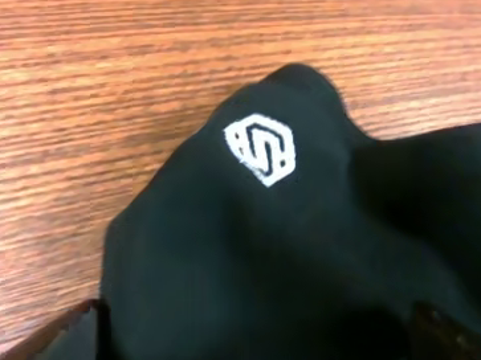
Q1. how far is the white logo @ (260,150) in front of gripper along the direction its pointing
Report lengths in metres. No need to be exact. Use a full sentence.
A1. The gripper's remaining advance to be level with the white logo @ (260,150) is 0.04 metres.

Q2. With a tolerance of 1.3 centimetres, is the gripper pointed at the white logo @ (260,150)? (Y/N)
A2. N

